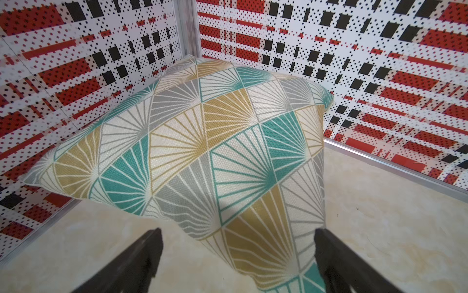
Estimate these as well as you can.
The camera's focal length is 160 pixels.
Q: Along the approach direction, how far must the gripper still advance to reach the fan-print fabric pillow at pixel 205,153?
A: 9.7 cm in the pointing direction.
Q: For the fan-print fabric pillow, what's the left/right correction for the gripper?
A: About 3.4 cm left, I think.
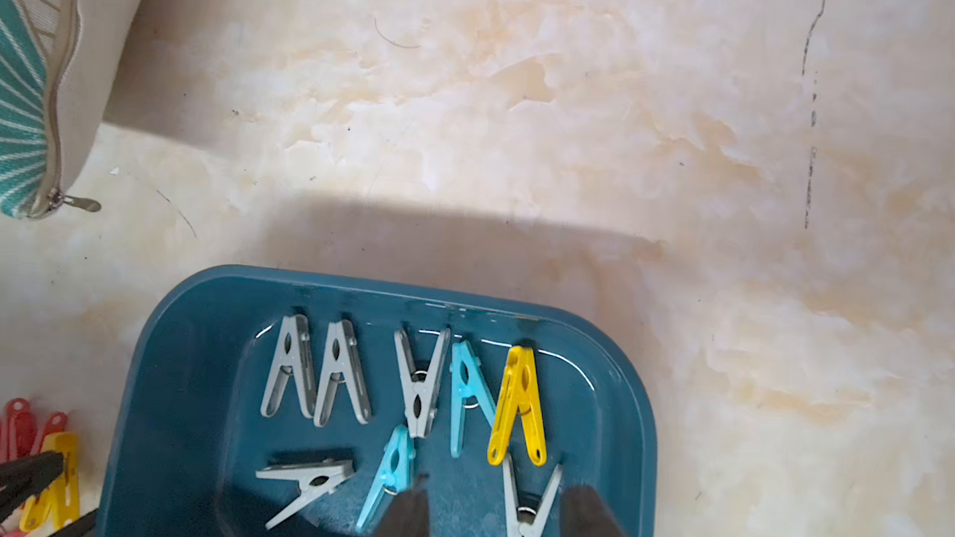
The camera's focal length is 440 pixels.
Q: Along the approach direction, how far must the gripper still advance to reach the teal-blue clothespin at pixel 468,380?
A: 13.0 cm in the pointing direction.
Q: For the yellow clothespin at pixel 517,399, what's the left/right correction for the gripper?
A: About 1.5 cm right, I think.
